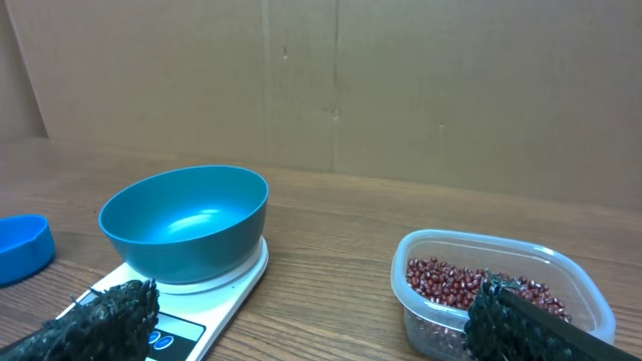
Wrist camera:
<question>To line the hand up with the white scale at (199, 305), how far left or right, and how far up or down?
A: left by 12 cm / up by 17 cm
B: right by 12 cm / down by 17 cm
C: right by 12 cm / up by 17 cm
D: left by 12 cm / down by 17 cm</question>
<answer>D</answer>
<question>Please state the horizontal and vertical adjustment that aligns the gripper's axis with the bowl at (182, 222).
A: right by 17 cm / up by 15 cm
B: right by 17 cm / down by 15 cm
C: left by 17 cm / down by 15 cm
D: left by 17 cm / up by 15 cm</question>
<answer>C</answer>
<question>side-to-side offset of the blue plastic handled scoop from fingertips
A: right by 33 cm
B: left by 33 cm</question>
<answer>B</answer>
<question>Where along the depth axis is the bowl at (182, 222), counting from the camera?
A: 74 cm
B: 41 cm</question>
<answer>B</answer>
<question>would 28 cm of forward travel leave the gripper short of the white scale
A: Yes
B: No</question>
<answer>B</answer>
